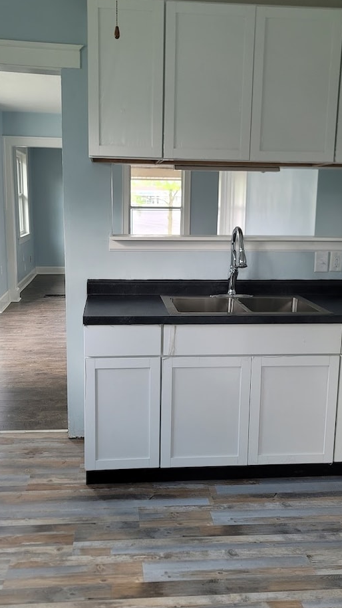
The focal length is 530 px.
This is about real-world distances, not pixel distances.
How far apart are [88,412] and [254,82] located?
70.3 inches

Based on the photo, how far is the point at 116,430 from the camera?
8.35ft

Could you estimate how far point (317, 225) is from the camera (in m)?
3.96

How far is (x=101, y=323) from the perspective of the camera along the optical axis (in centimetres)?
242

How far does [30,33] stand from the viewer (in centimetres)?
268

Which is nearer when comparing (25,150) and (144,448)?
(144,448)

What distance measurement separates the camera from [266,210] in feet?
17.3

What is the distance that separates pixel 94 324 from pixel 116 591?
1.07 metres

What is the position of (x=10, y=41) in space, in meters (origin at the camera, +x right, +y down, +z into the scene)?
(-0.82, -1.33, 2.65)

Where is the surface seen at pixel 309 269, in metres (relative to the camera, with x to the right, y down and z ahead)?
(0.81, -0.20, 3.09)

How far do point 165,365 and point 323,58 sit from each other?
5.57 ft

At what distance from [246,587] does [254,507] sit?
0.53 meters

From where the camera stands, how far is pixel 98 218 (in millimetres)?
2886

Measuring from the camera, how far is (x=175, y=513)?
94.0 inches

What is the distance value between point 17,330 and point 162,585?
395cm

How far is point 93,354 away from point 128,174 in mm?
3569

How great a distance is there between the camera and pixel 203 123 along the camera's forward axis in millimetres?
2589

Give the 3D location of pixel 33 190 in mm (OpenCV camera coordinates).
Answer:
(-2363, -1953, 9060)

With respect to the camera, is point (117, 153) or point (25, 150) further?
point (25, 150)

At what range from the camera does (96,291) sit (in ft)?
9.68
